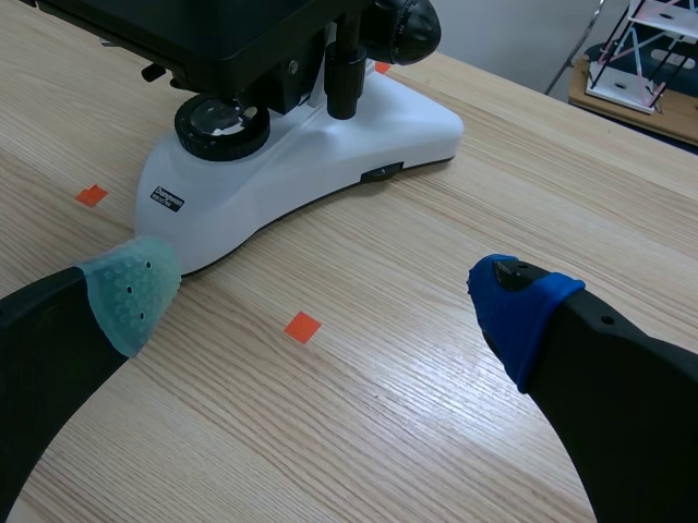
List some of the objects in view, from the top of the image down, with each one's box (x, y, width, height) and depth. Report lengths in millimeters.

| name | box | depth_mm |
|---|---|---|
| black and white microscope | [22, 0, 442, 273] | 326 |
| orange tape square | [75, 184, 33, 24] | 354 |
| orange tape square | [285, 312, 37, 32] | 309 |

